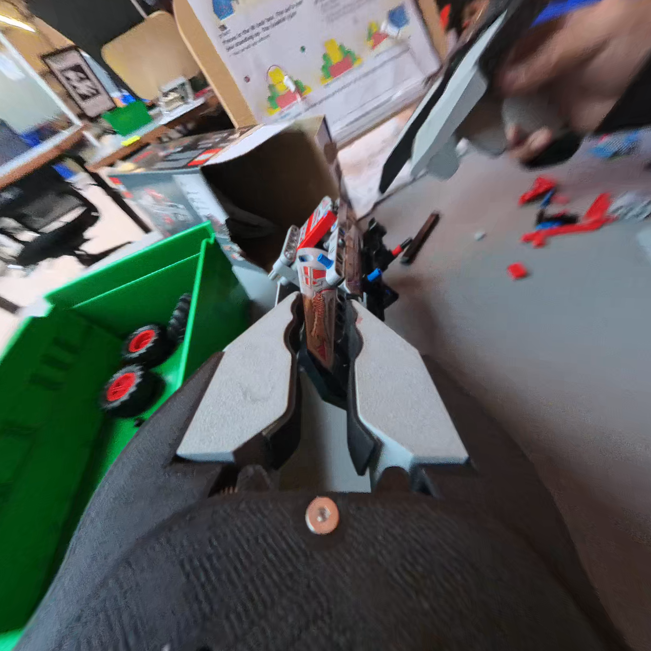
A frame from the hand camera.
the spot at pixel column 332, row 223 vs the spot at pixel column 485, row 212 nearer: The spot at pixel column 332, row 223
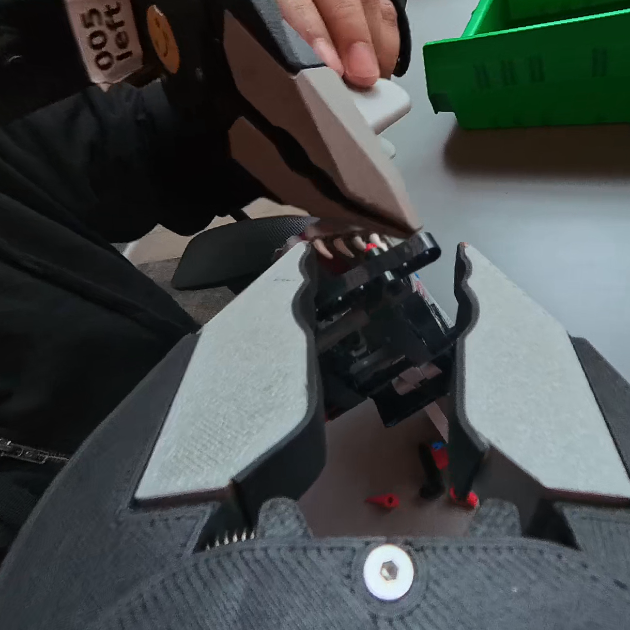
the spot at pixel column 197, row 427 vs the spot at pixel column 152, row 258 nearer: The spot at pixel column 197, row 427
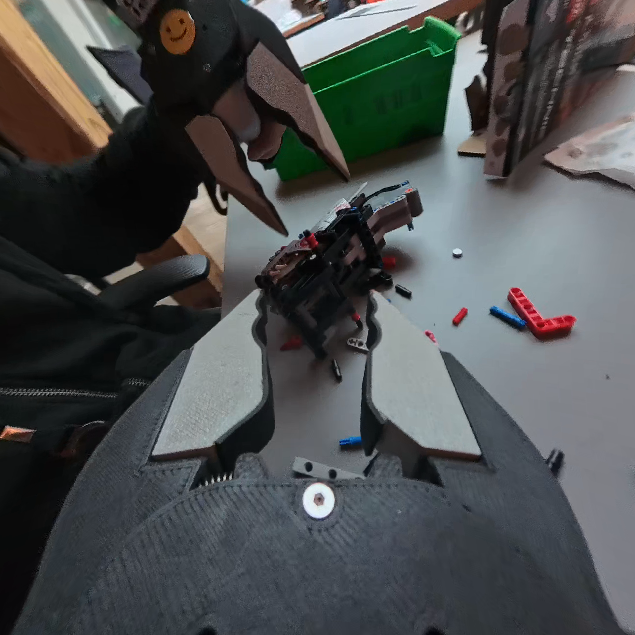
the spot at pixel column 626, row 454 vs the spot at pixel column 133, row 118 nearer: The spot at pixel column 626, row 454
